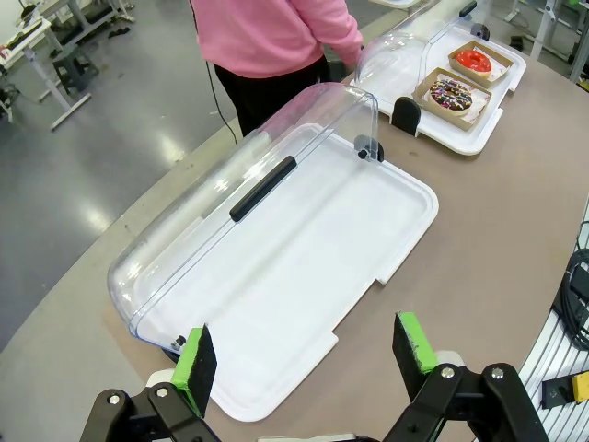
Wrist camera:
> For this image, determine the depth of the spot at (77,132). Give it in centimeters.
About 229.8 cm.
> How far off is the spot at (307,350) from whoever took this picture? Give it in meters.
About 0.433 m.
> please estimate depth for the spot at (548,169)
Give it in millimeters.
About 524 mm.
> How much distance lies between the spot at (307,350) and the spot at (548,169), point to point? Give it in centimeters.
About 57.6 cm.
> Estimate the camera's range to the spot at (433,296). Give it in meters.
About 0.457 m.
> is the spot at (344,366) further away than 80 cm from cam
No.
